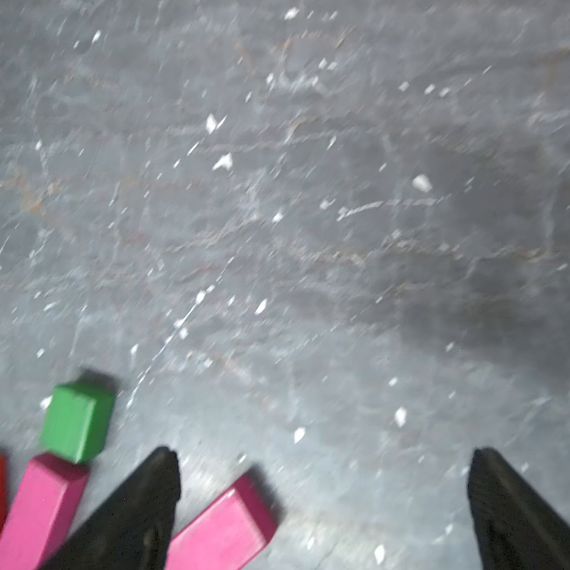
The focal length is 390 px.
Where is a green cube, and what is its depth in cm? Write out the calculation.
Position in the image: (74, 423)
Edges: (45, 412), (108, 428)
Apparent size = sqrt((108 - 45)^2 + (428 - 412)^2) = 65 px
Physical size ≈ 3.3 cm
Distance = focal length * physical size / apparent size = 390 * 3.3 / 65 = 19.8 cm
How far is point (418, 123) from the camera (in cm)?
20.0
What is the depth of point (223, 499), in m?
0.18
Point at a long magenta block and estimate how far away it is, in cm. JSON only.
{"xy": [216, 537], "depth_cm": 18.1}
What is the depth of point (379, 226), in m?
0.20
